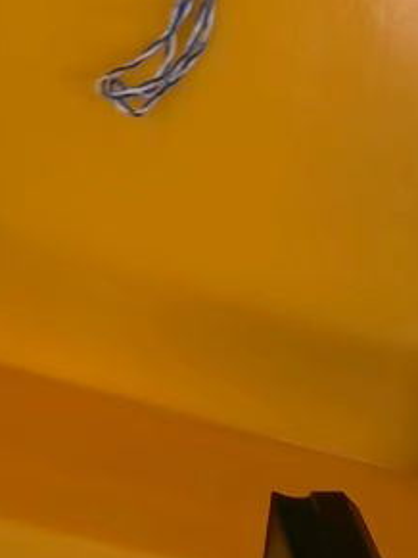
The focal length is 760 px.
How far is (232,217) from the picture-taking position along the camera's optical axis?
0.26 m

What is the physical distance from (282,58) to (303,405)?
129 millimetres

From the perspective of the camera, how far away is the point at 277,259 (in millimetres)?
265

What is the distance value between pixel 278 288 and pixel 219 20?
0.312 ft

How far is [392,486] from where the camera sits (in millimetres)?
309

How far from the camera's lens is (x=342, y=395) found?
296 mm

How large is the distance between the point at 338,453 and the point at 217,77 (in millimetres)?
154

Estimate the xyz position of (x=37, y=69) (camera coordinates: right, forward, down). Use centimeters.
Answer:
(-5.1, 22.0, -6.3)

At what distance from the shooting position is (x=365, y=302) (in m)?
0.28

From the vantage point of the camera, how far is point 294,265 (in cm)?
26.7

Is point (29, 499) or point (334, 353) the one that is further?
point (334, 353)

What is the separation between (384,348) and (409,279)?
0.03 m

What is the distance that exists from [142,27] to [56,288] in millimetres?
91

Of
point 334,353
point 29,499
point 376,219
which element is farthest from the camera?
point 334,353

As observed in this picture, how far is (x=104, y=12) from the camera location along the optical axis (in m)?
0.22

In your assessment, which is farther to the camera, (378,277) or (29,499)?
(378,277)

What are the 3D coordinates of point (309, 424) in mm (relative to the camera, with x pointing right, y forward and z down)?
(36, 299, 52)

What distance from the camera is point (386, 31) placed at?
0.24m

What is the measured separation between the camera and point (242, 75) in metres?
0.23

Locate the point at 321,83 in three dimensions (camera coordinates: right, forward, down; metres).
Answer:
(0.036, 0.239, -0.062)

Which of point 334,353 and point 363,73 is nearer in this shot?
point 363,73

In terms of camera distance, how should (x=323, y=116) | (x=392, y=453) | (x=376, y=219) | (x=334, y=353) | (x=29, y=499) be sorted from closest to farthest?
(x=29, y=499), (x=323, y=116), (x=376, y=219), (x=334, y=353), (x=392, y=453)

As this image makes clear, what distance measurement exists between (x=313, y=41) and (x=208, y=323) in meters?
0.10
